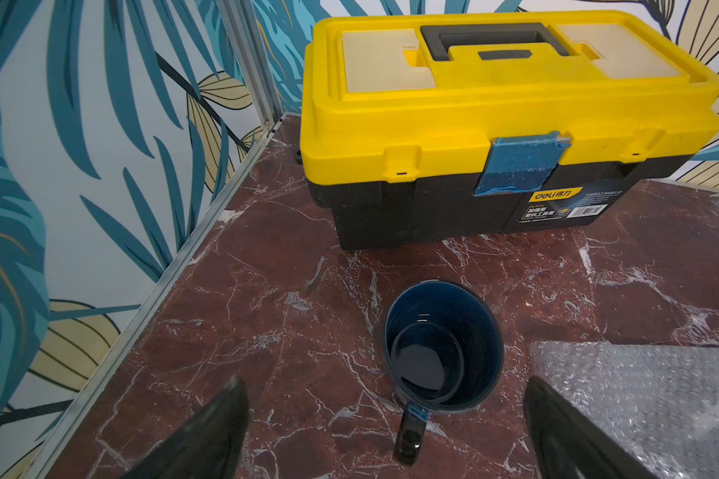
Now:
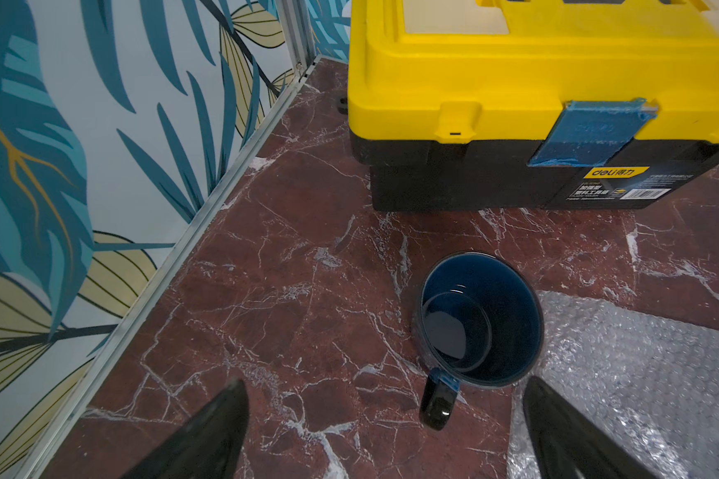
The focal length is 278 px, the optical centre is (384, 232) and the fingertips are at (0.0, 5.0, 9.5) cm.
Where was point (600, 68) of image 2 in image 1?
[515, 110]
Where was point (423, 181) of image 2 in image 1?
[382, 218]
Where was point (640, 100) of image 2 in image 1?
[555, 132]
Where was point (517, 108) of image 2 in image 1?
[451, 147]
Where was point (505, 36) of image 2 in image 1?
[433, 90]
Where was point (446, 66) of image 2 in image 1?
[384, 117]
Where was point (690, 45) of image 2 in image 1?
[585, 87]
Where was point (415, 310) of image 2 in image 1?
[381, 345]
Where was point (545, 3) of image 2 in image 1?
[466, 61]
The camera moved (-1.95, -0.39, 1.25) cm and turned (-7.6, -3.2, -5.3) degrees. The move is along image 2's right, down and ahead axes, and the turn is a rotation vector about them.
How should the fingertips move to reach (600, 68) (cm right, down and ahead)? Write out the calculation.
Same point in image 1: (515, 110)
Lens distortion: small
Corrected for the turn = (515, 110) rotated by (7.6, 3.2, 5.3) degrees = (558, 73)
Disparity in x = 558 - 600 = -42 px
Pixels from centre = 558 - 384 = 174 px
Depth = (focal length × move right - pixels from centre × move ahead) / disparity = (278 × (-1.95) - 174 × 1.25) / (-42) = (-542.1 - 217.5) / (-42) = -759.6 / (-42) = 18.1 cm
Right of the camera ≈ 14.1 cm
Down from the camera ≈ -10.0 cm
From the fingertips = (right, down, depth) - fingertips = (14.1, -10.0, 18.1) - (0.0, 5.0, 9.5) = (14.1, -15.0, 8.6) cm
If I closed now, would that point be between the fingertips? no
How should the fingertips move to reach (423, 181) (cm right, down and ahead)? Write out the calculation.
Same point in image 1: (382, 218)
Lens distortion: small
Corrected for the turn = (382, 218) rotated by (7.6, 3.2, 5.3) degrees = (401, 181)
Disparity in x = 401 - 423 = -22 px
Pixels from centre = 401 - 384 = 17 px
Depth = (focal length × move right - pixels from centre × move ahead) / disparity = (278 × (-1.95) - 17 × 1.25) / (-22) = (-542.1 - 21.25) / (-22) = -563.35 / (-22) = 25.6 cm
Right of the camera ≈ 3.6 cm
Down from the camera ≈ -4.4 cm
From the fingertips = (right, down, depth) - fingertips = (3.6, -4.4, 25.6) - (0.0, 5.0, 9.5) = (3.6, -9.4, 16.1) cm
If I closed now, would that point be between the fingertips? no
